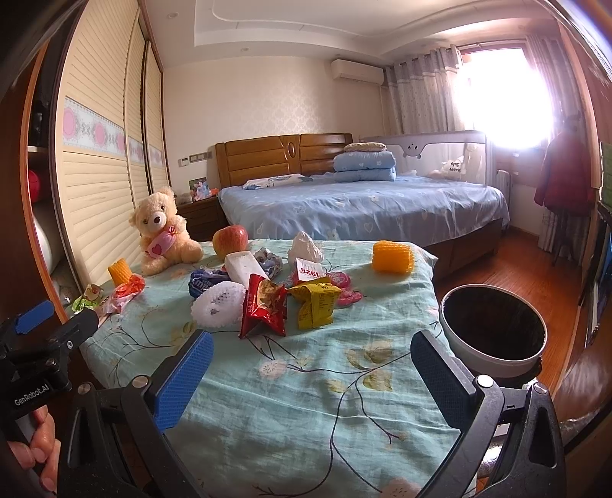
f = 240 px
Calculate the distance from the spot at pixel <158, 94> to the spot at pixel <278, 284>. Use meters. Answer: The distance is about 2.76 m.
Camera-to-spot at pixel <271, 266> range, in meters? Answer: Looks like 0.44 m.
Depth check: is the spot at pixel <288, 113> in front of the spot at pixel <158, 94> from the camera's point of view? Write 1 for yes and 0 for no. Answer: 0
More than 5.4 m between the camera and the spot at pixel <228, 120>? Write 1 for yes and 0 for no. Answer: 0
